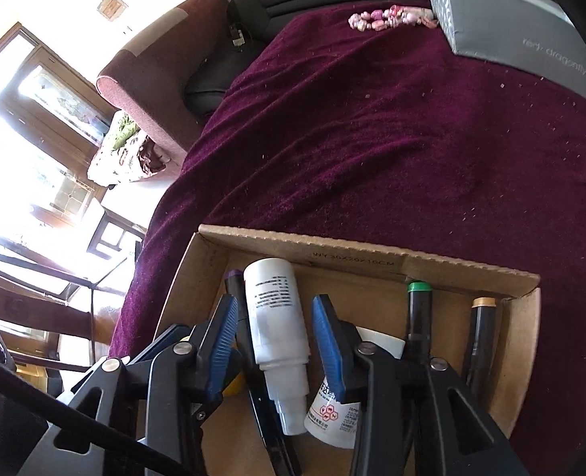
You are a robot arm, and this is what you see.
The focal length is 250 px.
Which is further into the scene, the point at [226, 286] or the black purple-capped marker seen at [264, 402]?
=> The point at [226, 286], I'd say.
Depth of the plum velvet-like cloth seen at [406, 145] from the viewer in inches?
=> It's about 6in away.
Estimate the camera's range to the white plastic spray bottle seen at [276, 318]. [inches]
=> 4in, roughly.
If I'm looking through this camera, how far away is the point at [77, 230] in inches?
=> Approximately 75in.
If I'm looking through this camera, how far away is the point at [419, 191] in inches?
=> I'd say 6in.
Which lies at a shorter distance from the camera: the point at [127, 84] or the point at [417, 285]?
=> I'd say the point at [417, 285].
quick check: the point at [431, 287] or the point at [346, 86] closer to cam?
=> That would be the point at [431, 287].
